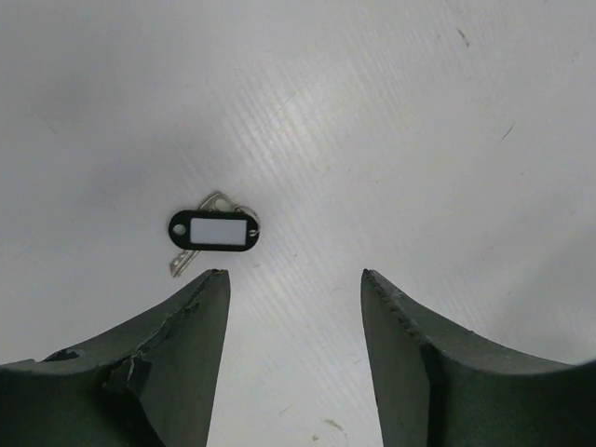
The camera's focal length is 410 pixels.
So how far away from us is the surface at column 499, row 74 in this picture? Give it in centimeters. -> I'd say 25.2 centimeters.
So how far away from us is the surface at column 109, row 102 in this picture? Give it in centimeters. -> I'd say 19.5 centimeters.
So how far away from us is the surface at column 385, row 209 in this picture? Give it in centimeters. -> I'd say 25.2 centimeters.
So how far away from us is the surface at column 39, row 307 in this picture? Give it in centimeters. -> I'd say 21.0 centimeters.
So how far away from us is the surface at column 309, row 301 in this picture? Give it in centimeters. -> I'd say 25.4 centimeters.
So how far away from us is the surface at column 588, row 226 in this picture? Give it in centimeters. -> I'd say 30.5 centimeters.
